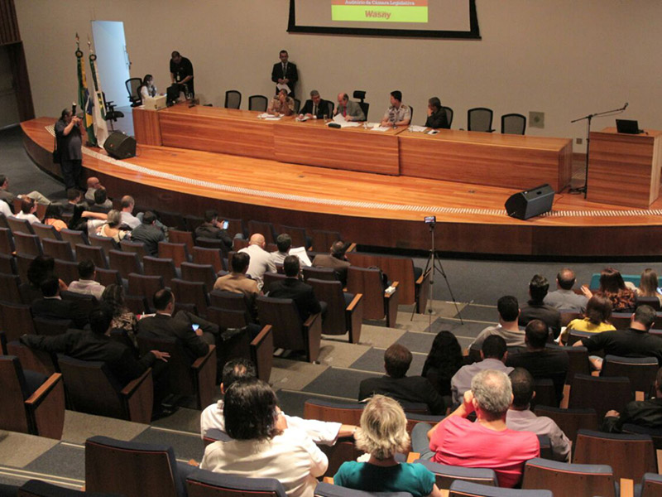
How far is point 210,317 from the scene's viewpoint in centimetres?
483

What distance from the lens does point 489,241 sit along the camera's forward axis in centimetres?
733

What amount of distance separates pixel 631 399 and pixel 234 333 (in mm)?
2259

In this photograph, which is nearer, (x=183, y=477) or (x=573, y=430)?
(x=183, y=477)

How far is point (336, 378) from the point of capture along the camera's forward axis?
4730 millimetres

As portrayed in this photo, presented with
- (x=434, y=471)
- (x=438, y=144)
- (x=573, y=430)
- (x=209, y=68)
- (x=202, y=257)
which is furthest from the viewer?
(x=209, y=68)

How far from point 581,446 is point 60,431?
2.53m

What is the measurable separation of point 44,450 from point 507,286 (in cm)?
453

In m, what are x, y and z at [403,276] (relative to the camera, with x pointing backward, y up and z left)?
(-6.30, -0.23, -0.60)

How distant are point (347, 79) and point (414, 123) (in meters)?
1.26

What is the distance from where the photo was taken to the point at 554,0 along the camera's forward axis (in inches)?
371

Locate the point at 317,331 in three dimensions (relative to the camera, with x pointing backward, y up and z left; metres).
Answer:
(-5.11, -0.56, 0.09)

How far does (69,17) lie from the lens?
13586 mm

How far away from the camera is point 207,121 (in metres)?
10.1

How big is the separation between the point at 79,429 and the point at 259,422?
69.9 inches

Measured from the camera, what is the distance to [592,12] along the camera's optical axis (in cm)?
924

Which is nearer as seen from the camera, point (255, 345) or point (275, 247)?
point (255, 345)

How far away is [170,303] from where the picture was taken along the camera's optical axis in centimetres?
436

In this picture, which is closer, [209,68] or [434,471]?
[434,471]

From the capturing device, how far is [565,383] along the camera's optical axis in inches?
167

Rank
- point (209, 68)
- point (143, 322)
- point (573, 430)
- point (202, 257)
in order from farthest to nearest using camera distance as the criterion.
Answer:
point (209, 68) → point (202, 257) → point (143, 322) → point (573, 430)

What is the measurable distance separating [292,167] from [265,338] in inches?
199

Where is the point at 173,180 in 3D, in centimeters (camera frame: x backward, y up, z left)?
(-912, 83, 191)
